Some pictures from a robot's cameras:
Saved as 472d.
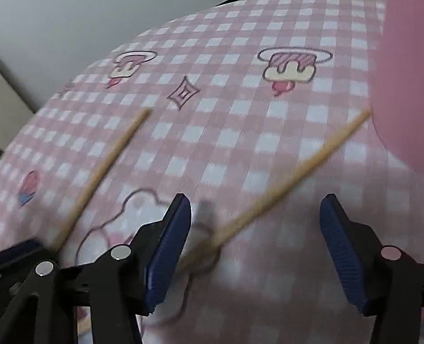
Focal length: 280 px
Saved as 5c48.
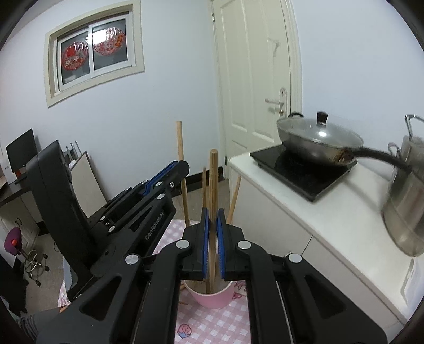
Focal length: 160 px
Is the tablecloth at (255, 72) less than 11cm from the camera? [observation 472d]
No.
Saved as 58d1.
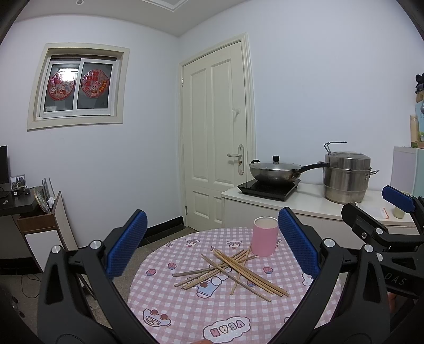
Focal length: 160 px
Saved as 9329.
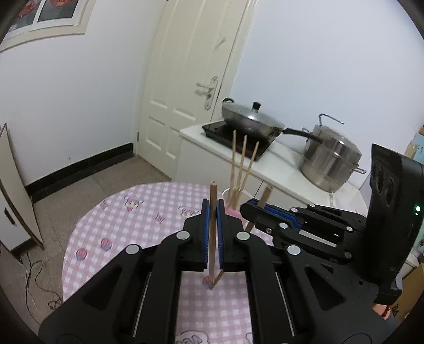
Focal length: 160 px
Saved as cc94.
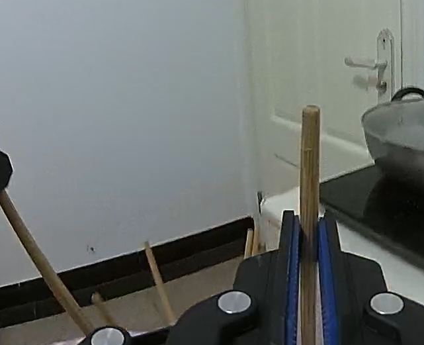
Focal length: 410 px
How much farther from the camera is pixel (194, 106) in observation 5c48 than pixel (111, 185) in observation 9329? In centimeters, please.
22.7cm.
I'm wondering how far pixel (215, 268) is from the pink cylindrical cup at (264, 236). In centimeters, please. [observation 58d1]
Around 16.6cm.
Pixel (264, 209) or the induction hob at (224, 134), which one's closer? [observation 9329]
Pixel (264, 209).
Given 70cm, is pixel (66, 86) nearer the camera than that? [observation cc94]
No.
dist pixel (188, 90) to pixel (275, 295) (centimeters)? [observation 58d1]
Around 186.3cm.
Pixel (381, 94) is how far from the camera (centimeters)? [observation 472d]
Around 11.3cm.
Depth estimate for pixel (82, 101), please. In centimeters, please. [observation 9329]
Around 97.7cm.
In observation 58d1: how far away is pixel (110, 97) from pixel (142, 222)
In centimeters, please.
Around 174.1cm.
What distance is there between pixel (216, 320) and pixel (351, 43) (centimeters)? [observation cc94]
Around 111.5cm.
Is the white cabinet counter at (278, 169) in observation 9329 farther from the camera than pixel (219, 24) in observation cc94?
No.
